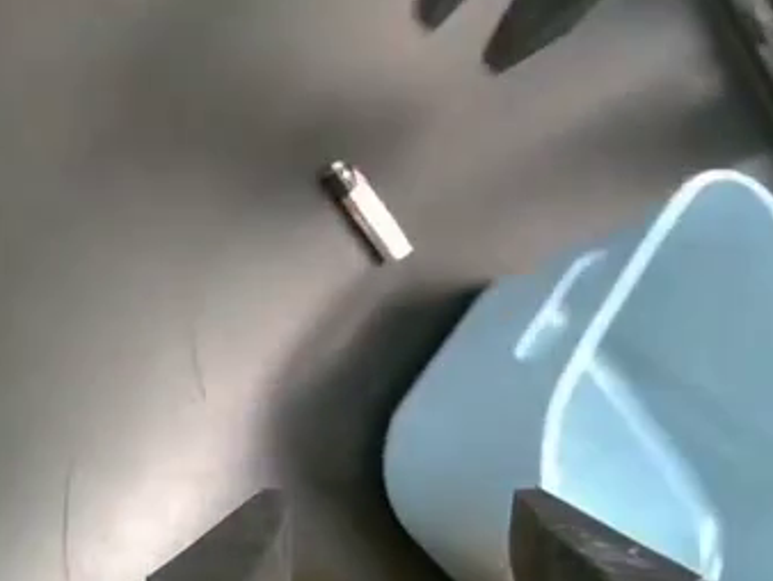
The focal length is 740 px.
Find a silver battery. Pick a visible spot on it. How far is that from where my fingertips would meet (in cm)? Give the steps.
Where the fingertips would meet: pixel (393, 524), depth ≈ 10.9 cm
Silver battery: pixel (348, 186), depth ≈ 34.1 cm
Forward = object depth - fingertip depth = 34.1 - 10.9 = 23.2 cm
Right of the fingertips ≈ 0.2 cm
Down from the fingertips ≈ -11.6 cm
Total distance = sqrt(forward^2 + right^2 + down^2) = sqrt(23.2^2 + 0.2^2 + (-11.6)^2) = 25.9 cm
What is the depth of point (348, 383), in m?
0.34
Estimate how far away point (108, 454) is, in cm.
28.2
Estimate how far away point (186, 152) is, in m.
0.31
